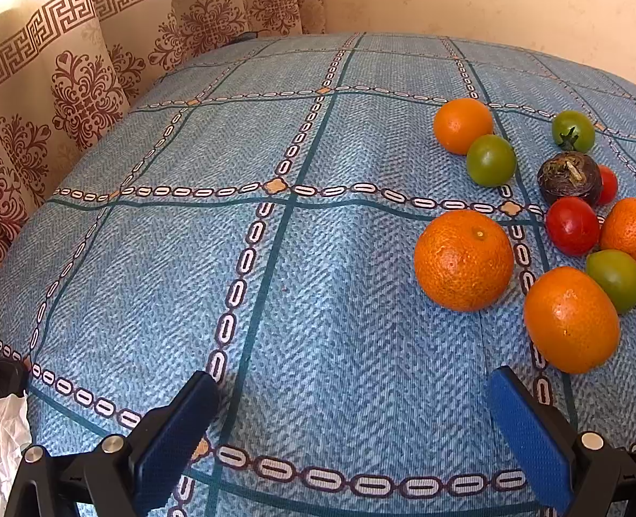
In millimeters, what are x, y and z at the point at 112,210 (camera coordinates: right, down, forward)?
(-136, -33, 186)

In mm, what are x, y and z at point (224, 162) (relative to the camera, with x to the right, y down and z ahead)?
(-62, -63, 203)

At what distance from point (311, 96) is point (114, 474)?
0.268m

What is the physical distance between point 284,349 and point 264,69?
0.300 meters

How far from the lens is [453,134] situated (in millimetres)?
170

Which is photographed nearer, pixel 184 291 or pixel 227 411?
pixel 227 411

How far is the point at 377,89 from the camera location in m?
0.241

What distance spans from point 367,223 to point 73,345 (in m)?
0.159

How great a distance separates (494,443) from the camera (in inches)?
3.43

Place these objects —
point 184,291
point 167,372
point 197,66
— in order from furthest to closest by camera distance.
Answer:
point 197,66 > point 184,291 > point 167,372

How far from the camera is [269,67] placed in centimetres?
30.3

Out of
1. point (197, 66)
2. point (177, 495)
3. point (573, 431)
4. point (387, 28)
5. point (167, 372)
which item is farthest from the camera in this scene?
point (387, 28)

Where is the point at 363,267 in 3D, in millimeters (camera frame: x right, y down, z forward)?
(19, 4, 136)

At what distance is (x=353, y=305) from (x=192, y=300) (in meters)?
0.070

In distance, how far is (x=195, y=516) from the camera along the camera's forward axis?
8.0 cm

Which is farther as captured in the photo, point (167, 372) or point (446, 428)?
point (167, 372)

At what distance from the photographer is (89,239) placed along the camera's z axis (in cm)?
17.7

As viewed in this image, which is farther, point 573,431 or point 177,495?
point 177,495

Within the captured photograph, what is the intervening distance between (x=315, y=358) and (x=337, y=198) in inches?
3.32

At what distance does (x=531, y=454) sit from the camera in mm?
62

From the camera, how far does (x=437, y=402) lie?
0.100m

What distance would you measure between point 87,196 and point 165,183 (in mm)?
82

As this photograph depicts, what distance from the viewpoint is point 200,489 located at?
86 millimetres
